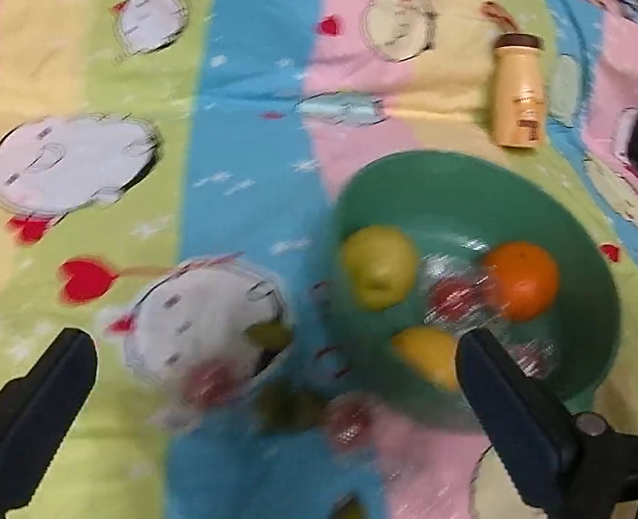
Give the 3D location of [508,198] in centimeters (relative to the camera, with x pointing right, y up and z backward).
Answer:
(15.2, 4.5, -31.9)

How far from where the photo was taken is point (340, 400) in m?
0.233

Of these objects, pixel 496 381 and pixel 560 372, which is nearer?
pixel 496 381

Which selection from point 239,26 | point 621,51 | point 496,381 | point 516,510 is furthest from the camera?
point 621,51

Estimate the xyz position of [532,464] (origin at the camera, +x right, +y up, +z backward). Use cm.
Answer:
(4.3, -4.2, -7.2)

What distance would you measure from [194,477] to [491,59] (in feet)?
1.766

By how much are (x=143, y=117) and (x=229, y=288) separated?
22.7 centimetres

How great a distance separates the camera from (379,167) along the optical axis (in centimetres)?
28.7

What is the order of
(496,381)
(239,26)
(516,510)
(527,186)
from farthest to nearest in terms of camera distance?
(239,26) → (527,186) → (516,510) → (496,381)

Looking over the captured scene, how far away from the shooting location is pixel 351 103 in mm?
490

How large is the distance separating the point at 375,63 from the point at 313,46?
0.237ft

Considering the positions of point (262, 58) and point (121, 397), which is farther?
point (262, 58)

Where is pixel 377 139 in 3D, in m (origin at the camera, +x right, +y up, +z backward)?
(0.062, 0.125, -0.440)

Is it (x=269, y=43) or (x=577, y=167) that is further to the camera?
(x=577, y=167)

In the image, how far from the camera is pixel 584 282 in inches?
10.86

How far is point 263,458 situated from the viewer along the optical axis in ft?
0.717

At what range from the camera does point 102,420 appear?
0.682ft

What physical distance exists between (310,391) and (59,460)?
14.7 cm

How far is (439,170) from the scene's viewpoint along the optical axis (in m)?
0.316

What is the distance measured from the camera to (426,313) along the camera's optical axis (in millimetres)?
294

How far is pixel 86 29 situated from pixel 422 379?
1.466 feet

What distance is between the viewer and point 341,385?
0.258 metres

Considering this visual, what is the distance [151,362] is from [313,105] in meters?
0.350
